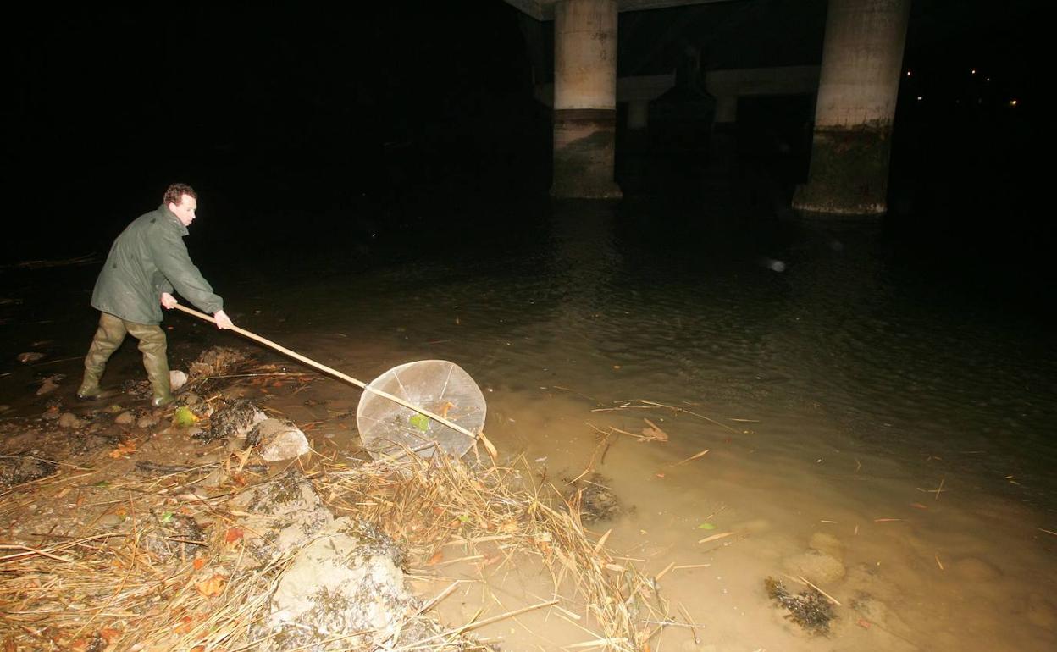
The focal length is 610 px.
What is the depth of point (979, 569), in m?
3.334
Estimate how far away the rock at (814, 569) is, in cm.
334.6
